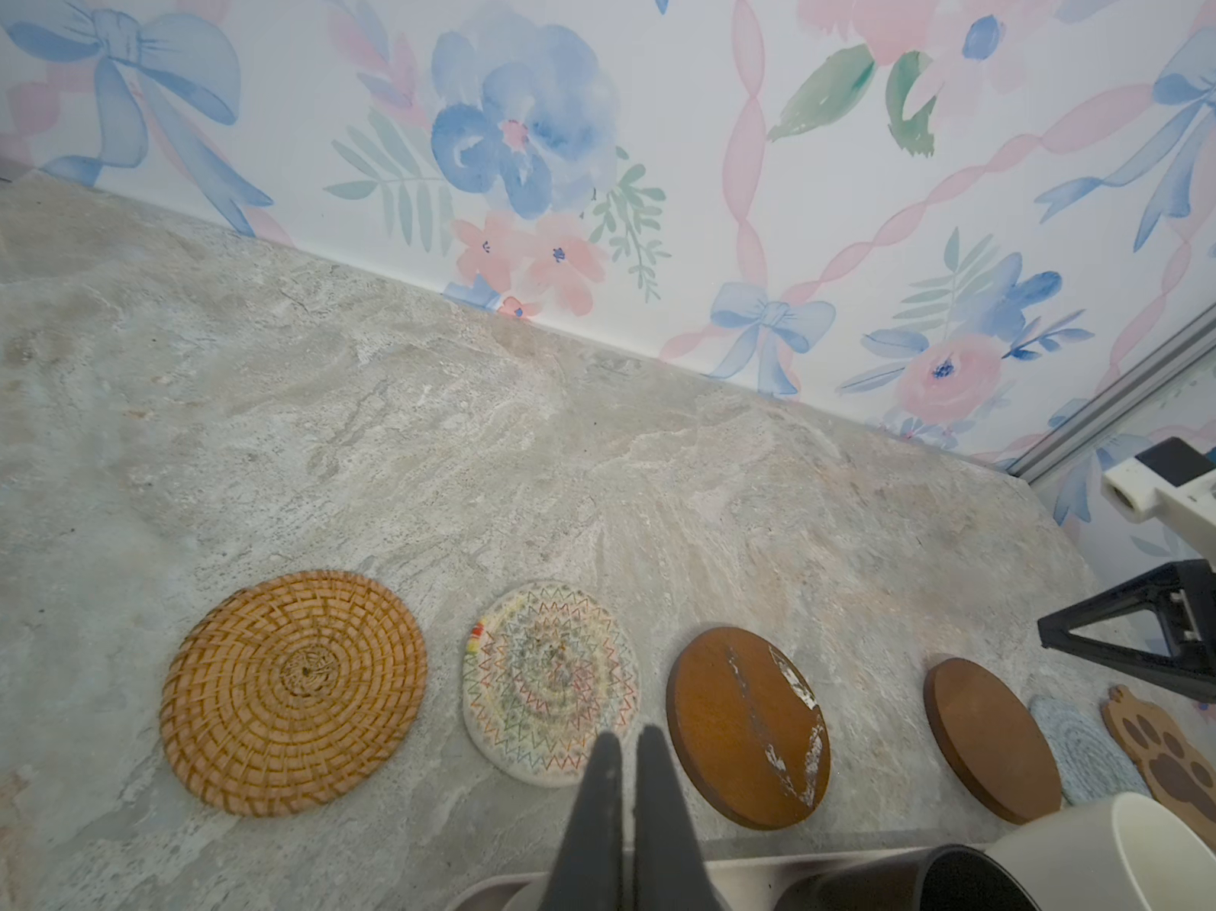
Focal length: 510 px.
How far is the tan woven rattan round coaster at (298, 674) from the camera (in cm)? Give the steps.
Actual size ≈ 10.4 cm
Edge pixels: (257, 586), (329, 800)
Size in the image = √((329 - 257)² + (800 - 586)²) = 226 px
Distance from the camera = focal length · actual size / size in the image = 510 · 10.4 / 226 = 23.5 cm
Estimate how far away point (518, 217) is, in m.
0.466
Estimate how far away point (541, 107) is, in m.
0.411
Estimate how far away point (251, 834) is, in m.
0.208
